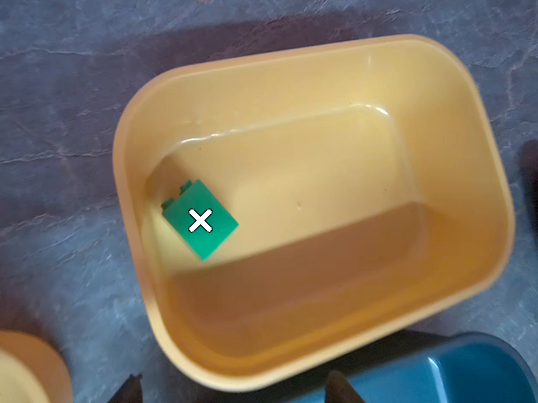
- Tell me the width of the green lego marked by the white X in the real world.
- 0.039 metres
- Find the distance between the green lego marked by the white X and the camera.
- 0.183 metres
